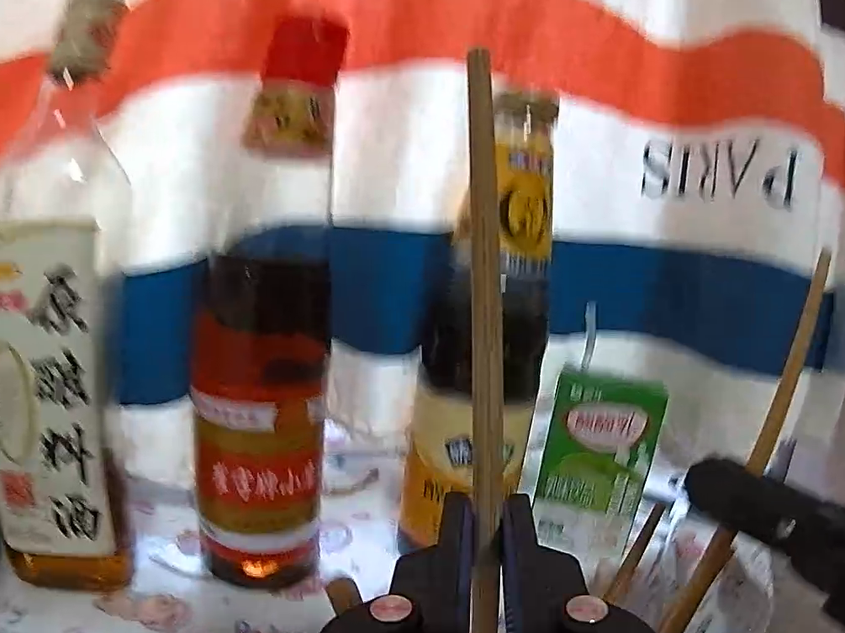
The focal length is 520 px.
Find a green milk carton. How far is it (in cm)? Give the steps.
Location: (605, 418)
Edge pixels: (541, 464), (643, 485)
Size in the image = √((643 - 541)² + (485 - 464)²) = 104 px
Actual size ≈ 6.3 cm
Distance from the camera = focal length · actual size / size in the image = 520 · 6.3 / 104 = 31.5 cm
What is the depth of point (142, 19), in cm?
15.2
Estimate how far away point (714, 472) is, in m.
0.146
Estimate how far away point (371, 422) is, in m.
0.256
